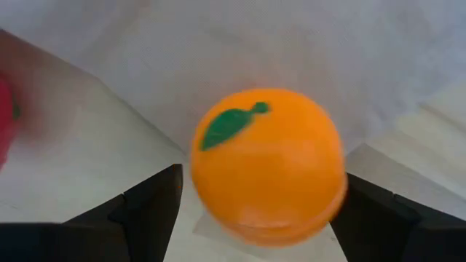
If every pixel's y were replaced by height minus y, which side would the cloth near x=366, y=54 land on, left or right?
Right
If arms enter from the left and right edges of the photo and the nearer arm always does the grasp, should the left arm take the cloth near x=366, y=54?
No
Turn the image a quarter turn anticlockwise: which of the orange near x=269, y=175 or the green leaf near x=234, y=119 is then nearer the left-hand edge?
The green leaf
